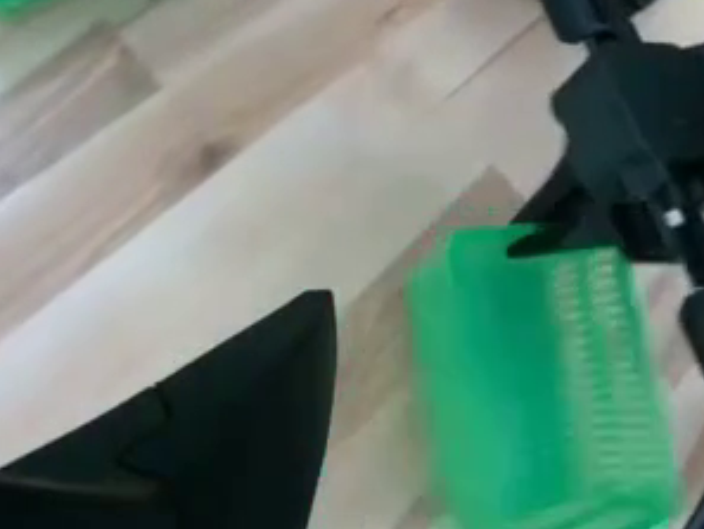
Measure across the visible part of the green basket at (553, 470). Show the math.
True span ≈ 11.3 cm
Edge pixels: (429, 423), (653, 372)
Span in pixels = √((653 − 429)² + (423 − 372)²) = 230 px
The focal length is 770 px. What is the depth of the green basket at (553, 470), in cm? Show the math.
Distance = focal length × true span / span in pixels = 770 × 11.3 / 230 = 37.8 cm
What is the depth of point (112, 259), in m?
0.324
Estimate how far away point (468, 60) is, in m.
0.437
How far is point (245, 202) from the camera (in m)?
0.358
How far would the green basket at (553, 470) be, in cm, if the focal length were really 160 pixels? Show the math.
Distance = focal length × true span / span in pixels = 160 × 11.3 / 230 = 7.9 cm
